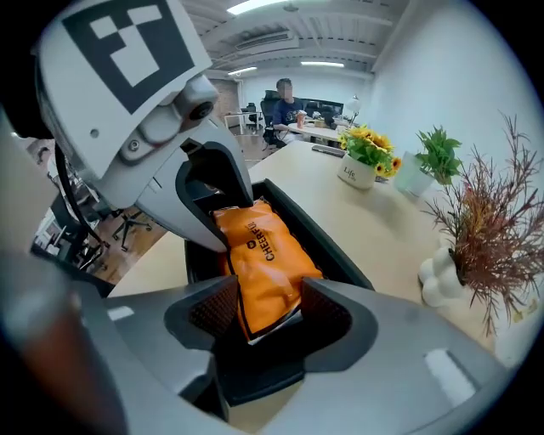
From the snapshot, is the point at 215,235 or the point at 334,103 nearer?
the point at 215,235

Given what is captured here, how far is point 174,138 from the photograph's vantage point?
6.8 centimetres

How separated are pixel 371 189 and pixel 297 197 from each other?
274 millimetres

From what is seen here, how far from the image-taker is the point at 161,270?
0.179m

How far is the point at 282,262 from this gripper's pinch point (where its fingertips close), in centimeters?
2.2

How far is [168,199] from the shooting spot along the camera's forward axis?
0.074 meters

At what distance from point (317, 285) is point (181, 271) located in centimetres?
22.1

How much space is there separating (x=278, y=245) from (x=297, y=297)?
0.045 m

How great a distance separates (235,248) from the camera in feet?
0.400

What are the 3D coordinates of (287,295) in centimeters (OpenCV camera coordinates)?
(1.3, 6.2, 8.8)

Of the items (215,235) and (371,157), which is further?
(371,157)

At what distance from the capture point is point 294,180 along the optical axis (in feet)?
1.273

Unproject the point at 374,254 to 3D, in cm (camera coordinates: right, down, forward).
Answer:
(20.1, 7.8, 20.1)

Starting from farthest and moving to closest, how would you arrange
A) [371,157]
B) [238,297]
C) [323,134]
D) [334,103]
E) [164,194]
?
[334,103], [323,134], [371,157], [238,297], [164,194]

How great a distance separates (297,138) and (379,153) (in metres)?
1.686

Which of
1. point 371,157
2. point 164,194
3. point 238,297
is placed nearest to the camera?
point 164,194

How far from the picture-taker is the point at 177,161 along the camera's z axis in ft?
0.246

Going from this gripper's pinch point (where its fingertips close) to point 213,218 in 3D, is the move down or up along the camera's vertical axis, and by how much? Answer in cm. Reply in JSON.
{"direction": "up", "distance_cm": 4.8}

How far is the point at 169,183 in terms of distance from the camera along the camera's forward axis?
0.239 ft

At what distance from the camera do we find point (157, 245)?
21.4cm

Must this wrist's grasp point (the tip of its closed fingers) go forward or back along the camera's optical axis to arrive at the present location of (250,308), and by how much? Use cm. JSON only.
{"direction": "back", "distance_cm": 2.4}

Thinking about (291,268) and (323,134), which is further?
(323,134)

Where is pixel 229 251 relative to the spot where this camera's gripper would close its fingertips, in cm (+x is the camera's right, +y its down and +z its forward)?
(-3.5, -1.5, 1.6)

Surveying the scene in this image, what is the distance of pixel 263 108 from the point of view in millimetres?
1786

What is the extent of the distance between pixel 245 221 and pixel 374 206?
36.4 cm

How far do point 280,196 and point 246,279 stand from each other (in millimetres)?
109

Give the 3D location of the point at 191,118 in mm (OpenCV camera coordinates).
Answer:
(-54, -65, 66)
